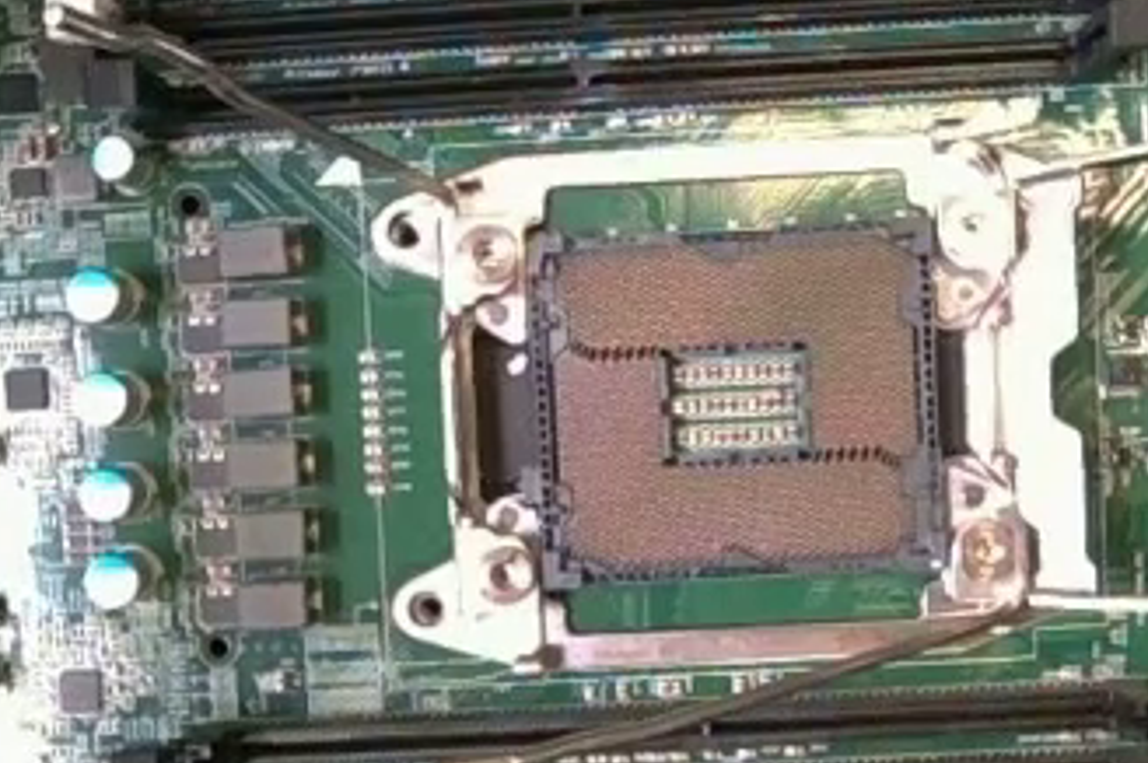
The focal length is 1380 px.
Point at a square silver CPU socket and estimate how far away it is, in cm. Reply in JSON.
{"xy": [722, 404], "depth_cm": 20.4}
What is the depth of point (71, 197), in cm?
20.5
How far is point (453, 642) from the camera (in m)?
0.207
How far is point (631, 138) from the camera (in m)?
0.203
